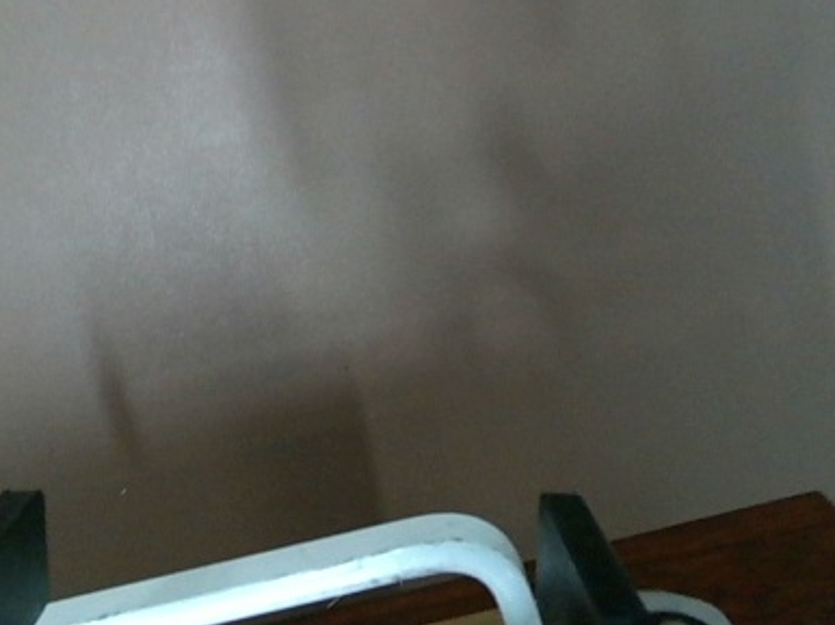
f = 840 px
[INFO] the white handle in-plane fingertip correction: Right by 3.1 centimeters and down by 1.0 centimeters.
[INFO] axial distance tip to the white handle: 0.7 centimeters.
